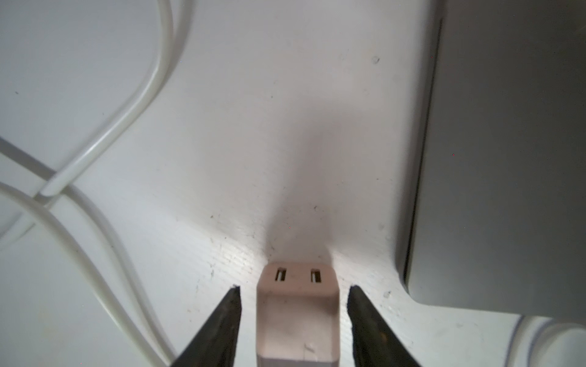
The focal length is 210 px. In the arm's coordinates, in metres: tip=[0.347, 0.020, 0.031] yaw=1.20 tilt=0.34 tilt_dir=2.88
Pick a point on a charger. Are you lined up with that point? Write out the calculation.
Charger: at (298, 289)
Where the gripper would land: (291, 295)
Error right in the picture ~ 0.003 m
Error up in the picture ~ 0.002 m
Picture right, in the arm's axes = (cos(yaw), sin(yaw)) = (cos(1.20), sin(1.20)) = (0.362, 0.932)
Picture up, in the arm's axes = (-sin(yaw), cos(yaw)) = (-0.932, 0.362)
Move = error right * picture right + error up * picture up = 0.003 * (0.362, 0.932) + 0.002 * (-0.932, 0.362) = (-0.001, 0.004) m
Goal = tip + move = (0.347, 0.020) + (-0.001, 0.004) = (0.346, 0.024) m
Length of the move = sqrt((-0.001)**2 + 0.004**2) = 0.004 m
Lined up (within 0.02 m)? 0.004 < 0.02, so yes
